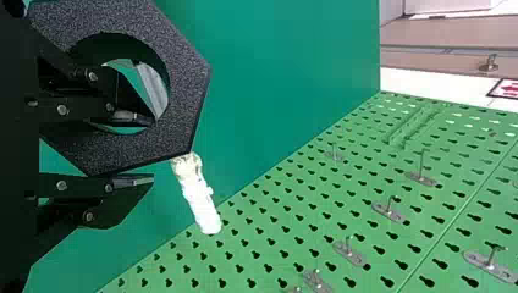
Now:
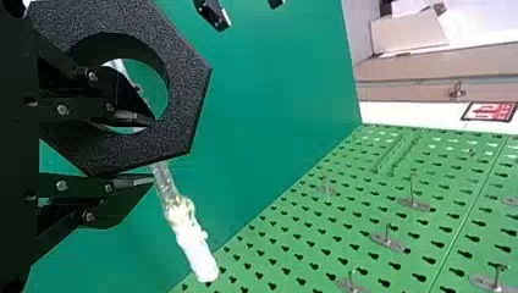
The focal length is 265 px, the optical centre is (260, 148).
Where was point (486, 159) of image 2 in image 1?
[506, 140]
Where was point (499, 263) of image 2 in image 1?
[496, 243]
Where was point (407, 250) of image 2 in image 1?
[406, 222]
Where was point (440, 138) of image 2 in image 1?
[461, 114]
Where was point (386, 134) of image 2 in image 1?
[404, 105]
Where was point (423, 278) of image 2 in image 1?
[418, 250]
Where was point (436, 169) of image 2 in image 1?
[451, 145]
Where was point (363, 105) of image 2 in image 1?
[384, 71]
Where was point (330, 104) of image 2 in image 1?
[349, 67]
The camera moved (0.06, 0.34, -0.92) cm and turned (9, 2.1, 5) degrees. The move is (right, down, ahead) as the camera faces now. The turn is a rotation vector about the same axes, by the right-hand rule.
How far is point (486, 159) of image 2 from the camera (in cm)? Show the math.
Match in image 1: (506, 140)
Lens distortion: small
With the camera's turn undone = (506, 140) rotated by (-9, -2.1, -5) degrees = (489, 161)
Shift in x = 489 - 486 = 3 px, too small to triangulate
Depth ~ 76.6 cm
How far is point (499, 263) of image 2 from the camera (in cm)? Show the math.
Match in image 1: (496, 243)
Lens distortion: small
With the camera's turn undone = (496, 243) rotated by (-9, -2.1, -5) degrees = (503, 267)
Shift in x = 503 - 499 = 4 px, too small to triangulate
Depth ~ 51.4 cm
